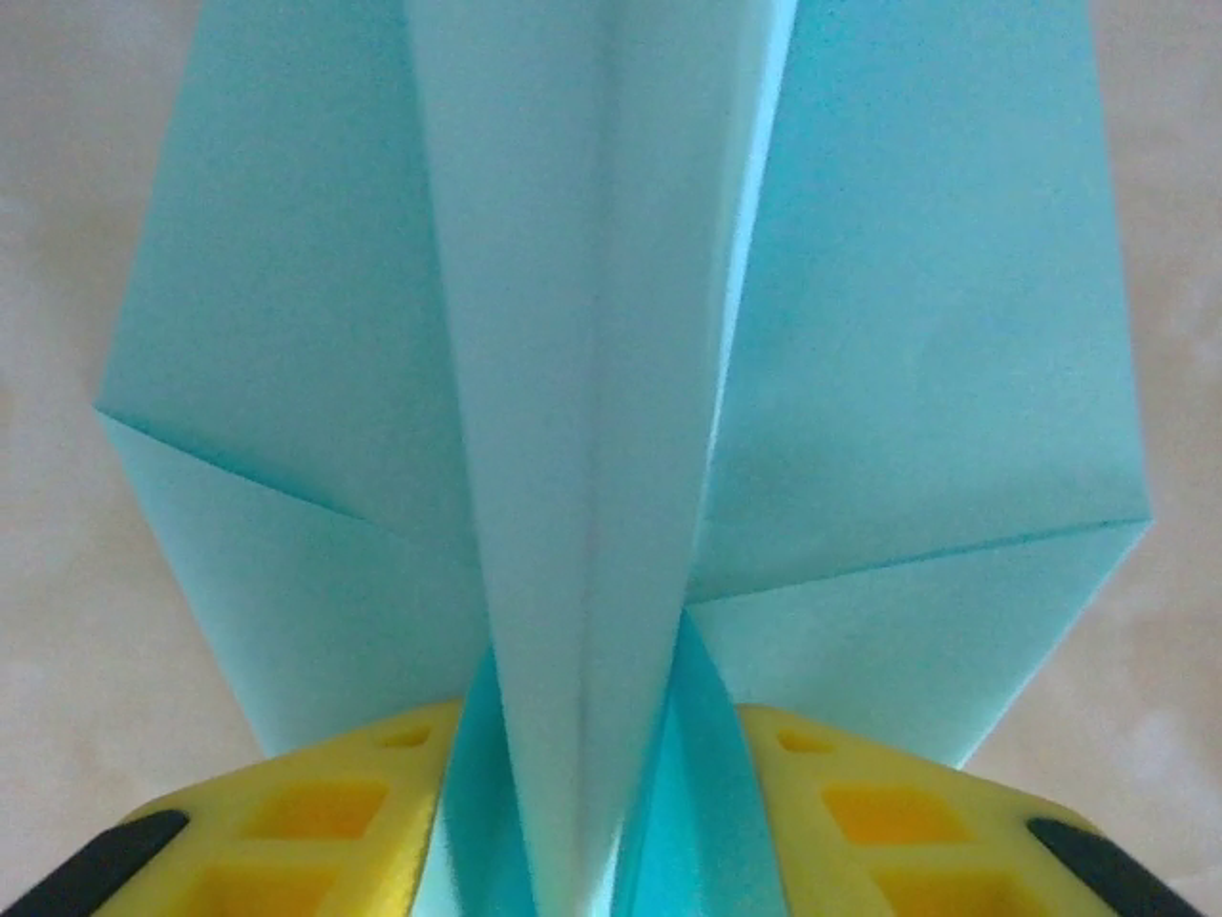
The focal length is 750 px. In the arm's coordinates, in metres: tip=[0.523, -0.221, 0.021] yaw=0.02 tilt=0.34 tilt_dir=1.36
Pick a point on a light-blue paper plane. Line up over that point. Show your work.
Light-blue paper plane: pixel (554, 325)
Where the gripper would land: (604, 739)
Offset right in the image ≈ -0.006 m
Offset up in the image ≈ 0.050 m
Image right, in the arm's axes = (cos(yaw), sin(yaw)) = (cos(0.02), sin(0.02)) = (1.000, 0.020)
Image up, in the arm's axes = (-sin(yaw), cos(yaw)) = (-0.020, 1.000)
Move = offset right · image right + offset up · image up = -0.006 · (1.000, 0.020) + 0.050 · (-0.020, 1.000) = (-0.007, 0.050) m
Target = tip + move = (0.523, -0.221) + (-0.007, 0.050) = (0.516, -0.171) m
Distance to move = √((-0.007)² + 0.050²) = 0.050 m
Lined up before moving (within 0.02 m)? 0.050 ≥ 0.02, so no
